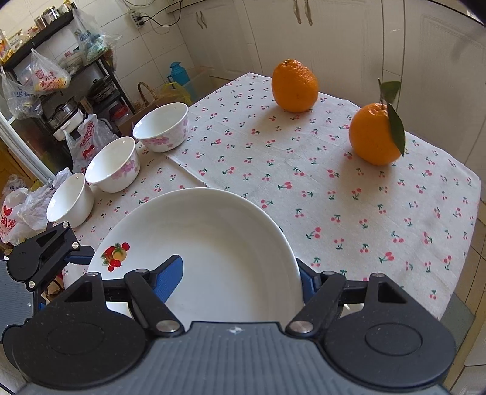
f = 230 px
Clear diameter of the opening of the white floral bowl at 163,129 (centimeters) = 10.1
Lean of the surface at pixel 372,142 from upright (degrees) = 8
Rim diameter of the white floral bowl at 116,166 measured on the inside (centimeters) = 10.3
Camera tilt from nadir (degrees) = 38
